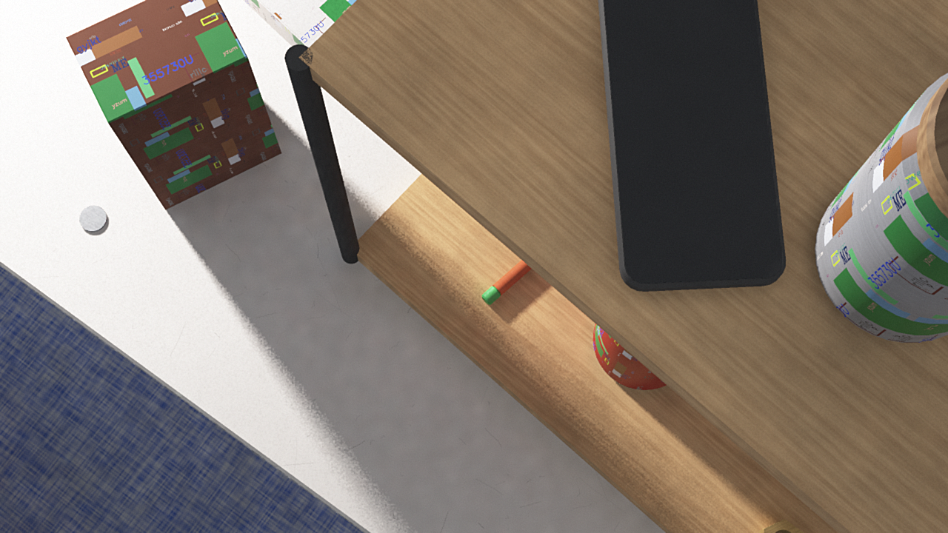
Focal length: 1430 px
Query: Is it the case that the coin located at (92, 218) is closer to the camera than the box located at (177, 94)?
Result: nope
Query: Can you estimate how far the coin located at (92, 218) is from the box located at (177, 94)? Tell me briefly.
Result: Approximately 7.2 inches.
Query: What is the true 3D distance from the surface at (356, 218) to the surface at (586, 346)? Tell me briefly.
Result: It comes to 7.1 inches.
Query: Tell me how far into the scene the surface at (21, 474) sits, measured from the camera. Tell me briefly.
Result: It's roughly 70.3 inches from the lens.
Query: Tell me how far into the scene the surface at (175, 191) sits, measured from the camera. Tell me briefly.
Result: 37.7 inches or so.
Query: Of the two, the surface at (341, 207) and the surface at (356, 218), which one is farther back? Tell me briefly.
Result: The surface at (356, 218) is the farther one.
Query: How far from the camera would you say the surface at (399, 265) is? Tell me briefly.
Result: It's 37.6 inches away.
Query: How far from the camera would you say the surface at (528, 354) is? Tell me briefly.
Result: 37.0 inches or so.
